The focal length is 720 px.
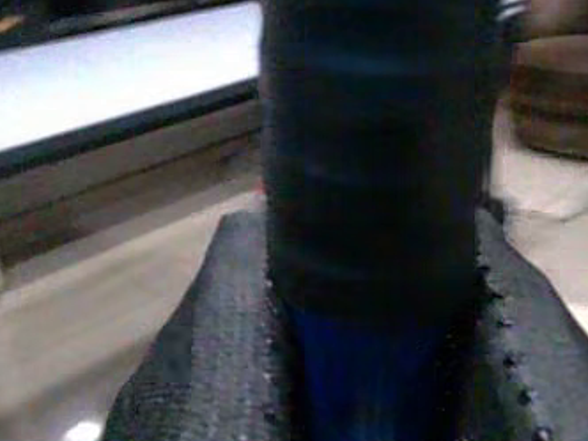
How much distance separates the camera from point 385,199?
6.1cm

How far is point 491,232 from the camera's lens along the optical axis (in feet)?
0.270

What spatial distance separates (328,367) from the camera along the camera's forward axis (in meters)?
0.070

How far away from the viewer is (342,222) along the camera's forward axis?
6.2cm

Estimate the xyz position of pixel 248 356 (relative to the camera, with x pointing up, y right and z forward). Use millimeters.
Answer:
(-12, -4, 64)

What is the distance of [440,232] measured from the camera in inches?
2.52

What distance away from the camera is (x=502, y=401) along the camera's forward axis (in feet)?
0.209

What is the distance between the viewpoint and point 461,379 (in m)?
0.072

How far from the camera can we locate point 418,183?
61 millimetres

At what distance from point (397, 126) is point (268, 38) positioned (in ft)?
0.048

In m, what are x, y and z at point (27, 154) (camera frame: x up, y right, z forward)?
(0.061, -0.247, 0.664)

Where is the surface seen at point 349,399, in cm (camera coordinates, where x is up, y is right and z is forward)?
(-1.8, 0.6, 7.2)

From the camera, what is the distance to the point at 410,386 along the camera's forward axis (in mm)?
72
